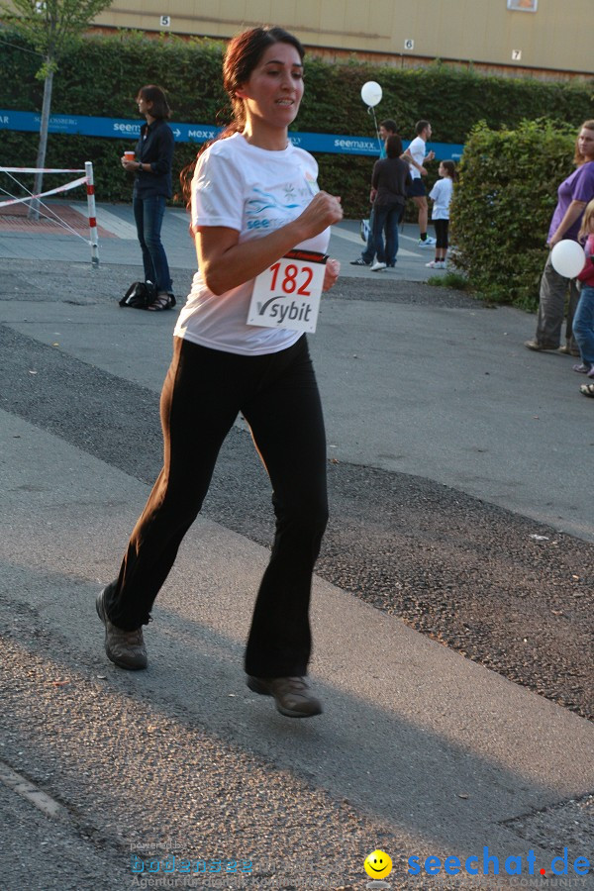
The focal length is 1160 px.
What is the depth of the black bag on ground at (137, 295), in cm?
1169.5
